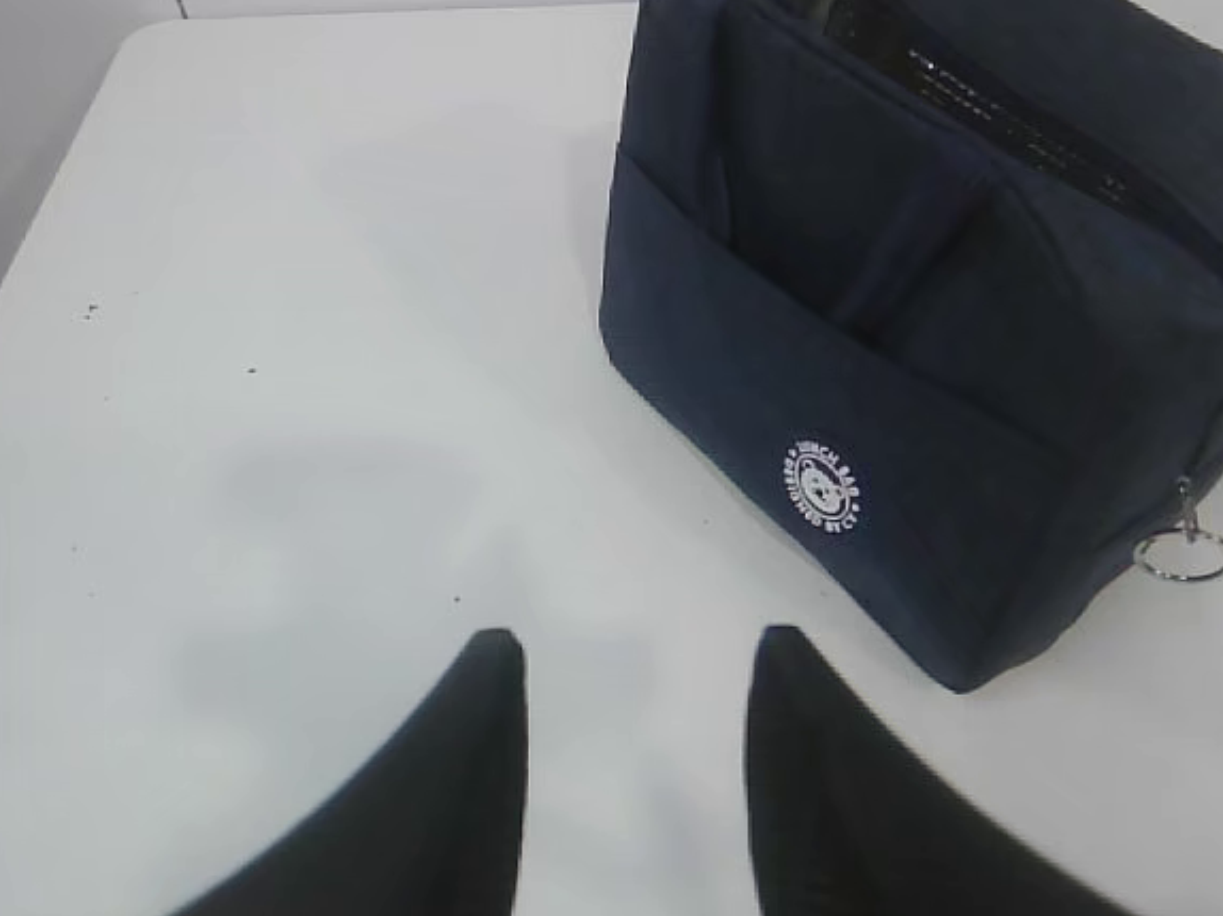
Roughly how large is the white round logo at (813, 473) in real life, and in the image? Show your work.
Actual span ≈ 3.5 cm
Opposite edges: (795, 443), (847, 529)
Span in pixels = √((847 − 795)² + (529 − 443)²) = 100 px
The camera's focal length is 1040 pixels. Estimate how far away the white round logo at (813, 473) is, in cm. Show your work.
Depth = focal length × actual span ÷ span in pixels = 1040 × 3.5 ÷ 100 = 36.4 cm
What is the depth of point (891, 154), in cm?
29.7
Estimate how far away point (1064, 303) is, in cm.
26.8
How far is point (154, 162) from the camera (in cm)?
57.4
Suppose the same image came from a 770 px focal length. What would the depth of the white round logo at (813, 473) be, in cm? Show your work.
Depth = focal length × actual span ÷ span in pixels = 770 × 3.5 ÷ 100 = 26.9 cm
